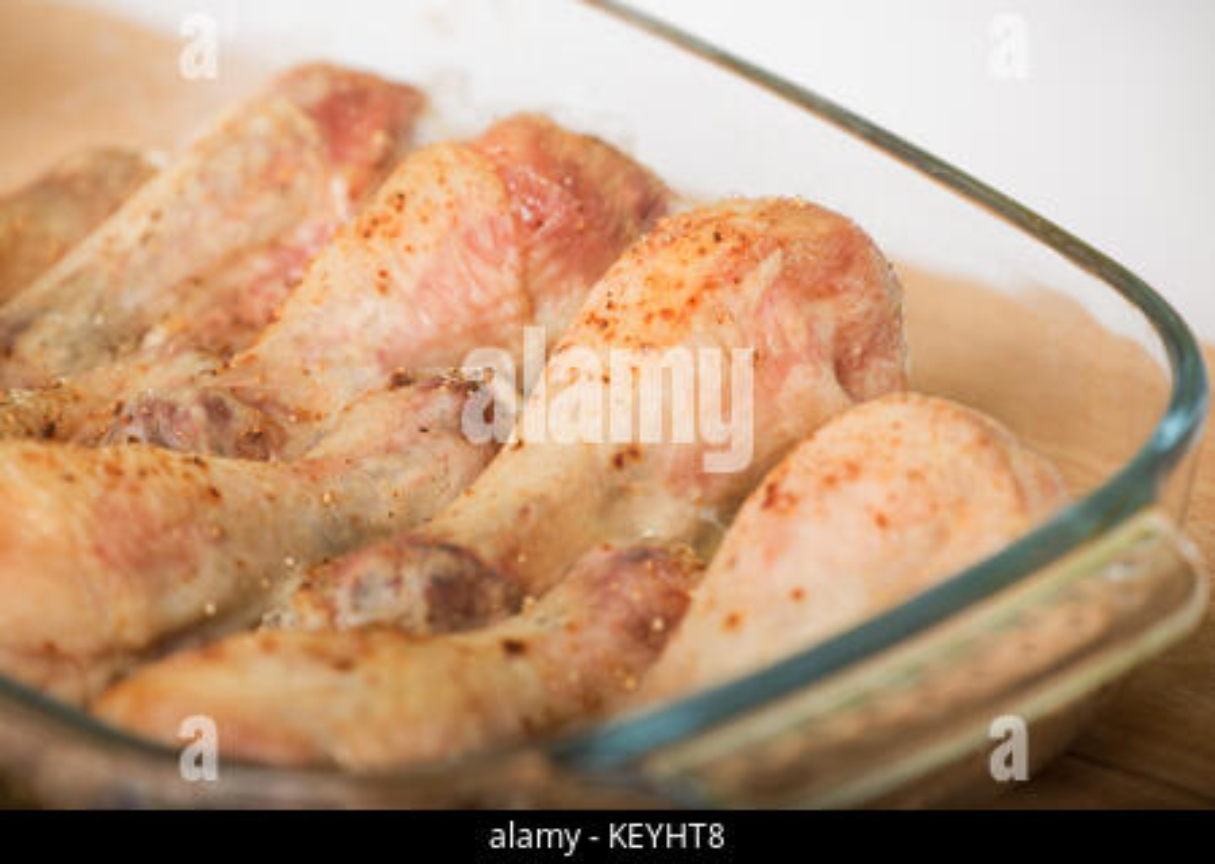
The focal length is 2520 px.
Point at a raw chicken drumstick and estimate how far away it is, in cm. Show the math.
Position in the image: (635, 481)
Endpoints: (317, 627), (868, 244)
Span in the image = sqrt((868 - 317)^2 + (627 - 244)^2) = 671 px
Physical span: about 12.0 cm
Depth = focal length * physical span / span in the image = 2520 * 12.0 / 671 = 45.1 cm
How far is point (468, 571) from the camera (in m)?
0.42
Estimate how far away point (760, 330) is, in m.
0.45
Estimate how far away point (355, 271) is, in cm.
51.0
